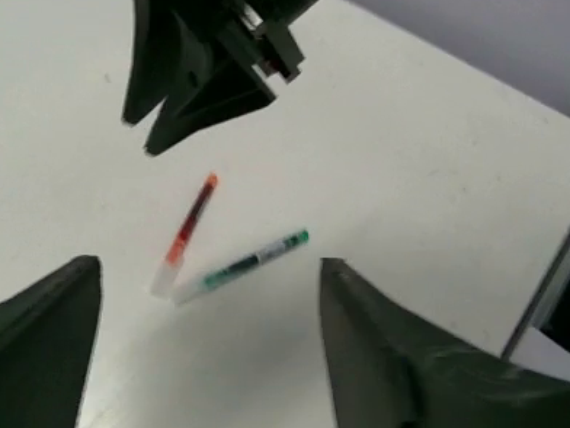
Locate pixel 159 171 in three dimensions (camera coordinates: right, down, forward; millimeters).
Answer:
(-123, -42, 549)

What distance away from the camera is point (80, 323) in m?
0.129

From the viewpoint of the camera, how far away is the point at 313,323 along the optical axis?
477 mm

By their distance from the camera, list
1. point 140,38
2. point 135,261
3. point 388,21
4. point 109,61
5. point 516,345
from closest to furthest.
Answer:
point 140,38 → point 135,261 → point 516,345 → point 109,61 → point 388,21

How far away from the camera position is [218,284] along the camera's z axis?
0.479 metres

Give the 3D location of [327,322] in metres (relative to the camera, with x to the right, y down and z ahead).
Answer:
(0.010, 0.026, 0.138)

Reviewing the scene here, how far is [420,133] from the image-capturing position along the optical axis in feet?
2.198

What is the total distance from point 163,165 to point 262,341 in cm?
20.6

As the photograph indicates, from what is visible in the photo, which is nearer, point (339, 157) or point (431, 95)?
point (339, 157)

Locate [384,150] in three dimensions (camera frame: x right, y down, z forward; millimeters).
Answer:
(108, -69, 637)

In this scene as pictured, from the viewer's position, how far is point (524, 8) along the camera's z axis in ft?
2.486

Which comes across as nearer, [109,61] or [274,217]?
[274,217]

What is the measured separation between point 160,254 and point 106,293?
59mm

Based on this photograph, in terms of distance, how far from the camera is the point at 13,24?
2.135 feet

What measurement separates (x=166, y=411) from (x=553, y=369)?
321mm

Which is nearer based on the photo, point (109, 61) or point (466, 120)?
point (109, 61)

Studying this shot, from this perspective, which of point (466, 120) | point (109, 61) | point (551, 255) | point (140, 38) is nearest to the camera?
point (140, 38)

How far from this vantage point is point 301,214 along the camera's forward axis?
21.73 inches

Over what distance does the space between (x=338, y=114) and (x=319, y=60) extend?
10.4cm

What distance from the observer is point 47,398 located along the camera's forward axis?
0.105 meters

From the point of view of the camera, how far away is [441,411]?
6.5cm

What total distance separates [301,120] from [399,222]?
0.531 ft

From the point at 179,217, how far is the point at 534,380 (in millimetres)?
463
